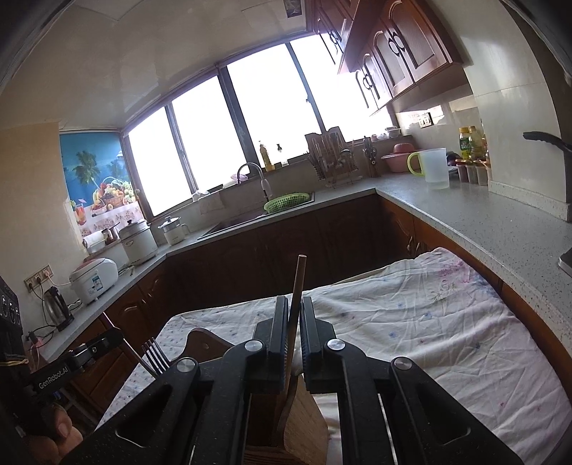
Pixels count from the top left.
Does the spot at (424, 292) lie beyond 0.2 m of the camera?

Yes.

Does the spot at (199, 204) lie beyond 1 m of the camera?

Yes.

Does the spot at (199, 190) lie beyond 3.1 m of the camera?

No.

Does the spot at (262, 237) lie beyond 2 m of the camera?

No.

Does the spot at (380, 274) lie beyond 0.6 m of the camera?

No.

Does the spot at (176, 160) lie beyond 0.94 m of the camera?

Yes.

